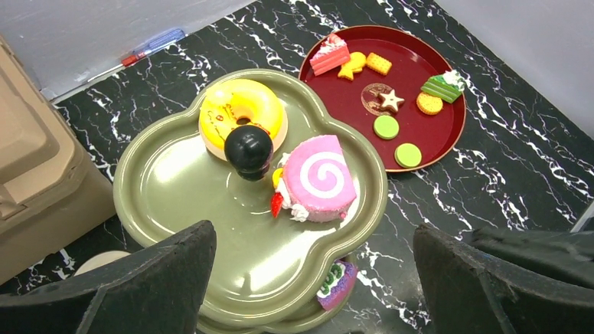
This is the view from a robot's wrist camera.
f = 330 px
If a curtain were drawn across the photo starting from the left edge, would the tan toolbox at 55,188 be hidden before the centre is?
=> yes
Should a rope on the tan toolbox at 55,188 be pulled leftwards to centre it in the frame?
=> no
